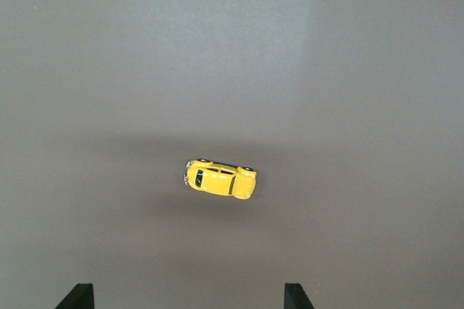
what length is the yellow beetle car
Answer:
108mm.
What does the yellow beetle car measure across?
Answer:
47mm.
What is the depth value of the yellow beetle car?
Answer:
470mm.
